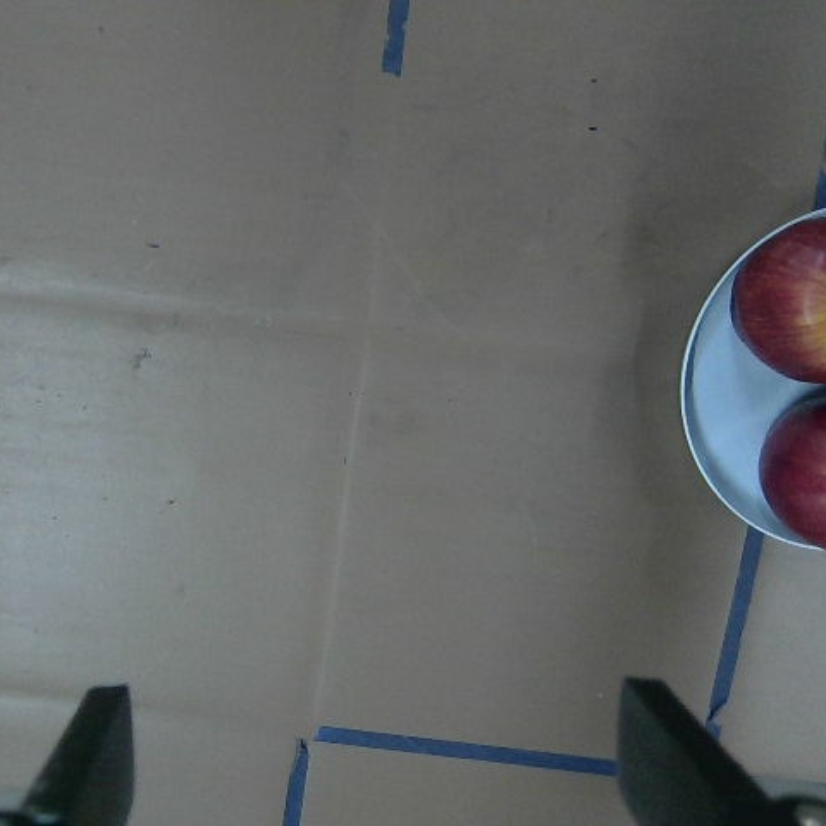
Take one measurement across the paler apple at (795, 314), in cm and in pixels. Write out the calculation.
Real size ≈ 7.1 cm
Opposite edges: (795, 224), (795, 377)
Size in the image = 377 - 224 = 153 px
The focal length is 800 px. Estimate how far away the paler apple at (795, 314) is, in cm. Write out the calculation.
Distance from the camera = focal length × real size / size in the image = 800 × 7.1 / 153 = 37.1 cm
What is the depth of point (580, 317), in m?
0.429
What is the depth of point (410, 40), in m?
0.410
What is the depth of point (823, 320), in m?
0.356
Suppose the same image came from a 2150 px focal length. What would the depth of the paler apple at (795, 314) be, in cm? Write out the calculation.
Distance from the camera = focal length × real size / size in the image = 2150 × 7.1 / 153 = 99.8 cm
